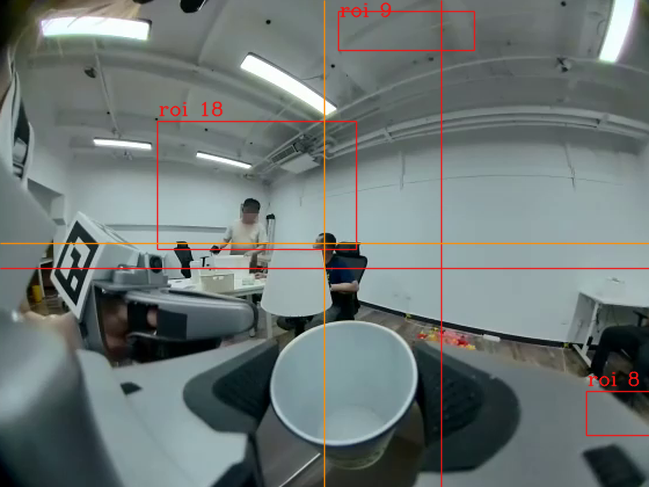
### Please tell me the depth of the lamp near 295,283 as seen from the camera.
Its depth is about 44.1 cm.

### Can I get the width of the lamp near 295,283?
The lamp near 295,283: about 17.4 cm.

